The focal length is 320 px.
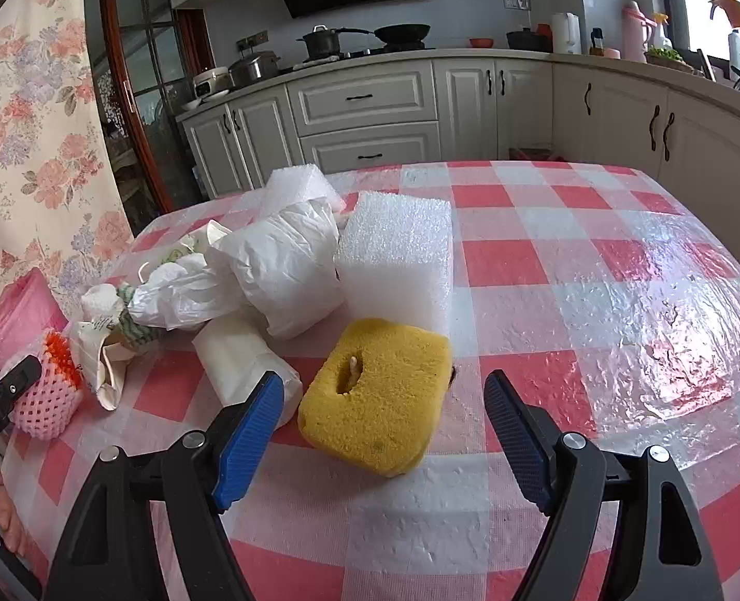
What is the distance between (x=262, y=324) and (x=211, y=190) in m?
2.059

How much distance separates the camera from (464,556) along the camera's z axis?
9.4 cm

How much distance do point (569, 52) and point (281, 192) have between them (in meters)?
1.579

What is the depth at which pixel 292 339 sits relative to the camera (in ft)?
0.656

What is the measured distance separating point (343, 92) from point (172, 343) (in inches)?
60.65

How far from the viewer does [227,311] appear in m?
0.174

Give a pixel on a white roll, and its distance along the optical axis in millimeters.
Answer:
[241, 361], 158 millimeters

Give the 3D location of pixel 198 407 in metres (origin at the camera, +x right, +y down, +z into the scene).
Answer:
(-0.107, 0.066, 0.171)

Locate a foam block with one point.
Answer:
(396,253)

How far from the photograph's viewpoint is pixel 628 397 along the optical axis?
0.401ft

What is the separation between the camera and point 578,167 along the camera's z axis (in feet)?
1.083

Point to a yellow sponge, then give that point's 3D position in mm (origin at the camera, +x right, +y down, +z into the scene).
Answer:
(375, 394), at (2, 38, 126)

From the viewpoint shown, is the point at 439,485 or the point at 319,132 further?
the point at 319,132

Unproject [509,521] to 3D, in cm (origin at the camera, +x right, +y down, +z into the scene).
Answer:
(5.6, 9.2, 10.0)

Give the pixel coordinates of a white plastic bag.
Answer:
(283, 269)

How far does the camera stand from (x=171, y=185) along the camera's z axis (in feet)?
5.819

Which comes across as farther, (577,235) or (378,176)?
(378,176)

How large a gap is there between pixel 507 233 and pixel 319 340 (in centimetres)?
17.2

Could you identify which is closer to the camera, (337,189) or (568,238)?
(568,238)

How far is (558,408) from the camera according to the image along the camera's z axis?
0.431ft

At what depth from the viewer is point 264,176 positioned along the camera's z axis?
1.731 m
